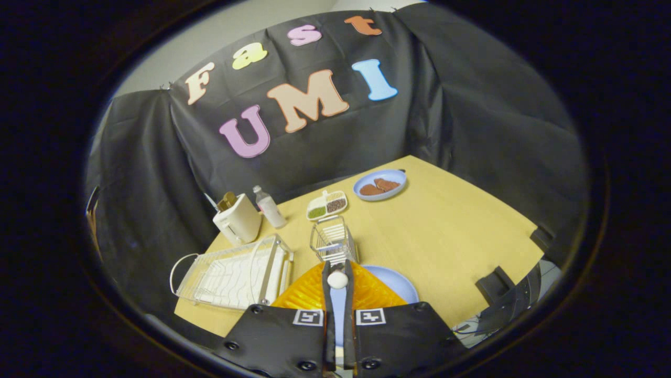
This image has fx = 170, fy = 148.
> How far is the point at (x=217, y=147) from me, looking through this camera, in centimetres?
That's 88.4 cm.
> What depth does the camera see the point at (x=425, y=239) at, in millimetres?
About 356 mm.
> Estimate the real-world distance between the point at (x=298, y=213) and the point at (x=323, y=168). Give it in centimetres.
~37.0 cm
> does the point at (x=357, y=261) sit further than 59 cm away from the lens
No
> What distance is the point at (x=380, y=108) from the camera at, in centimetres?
That's 80.0 cm.
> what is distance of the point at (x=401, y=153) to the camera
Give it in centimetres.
Estimated at 88.9 cm.
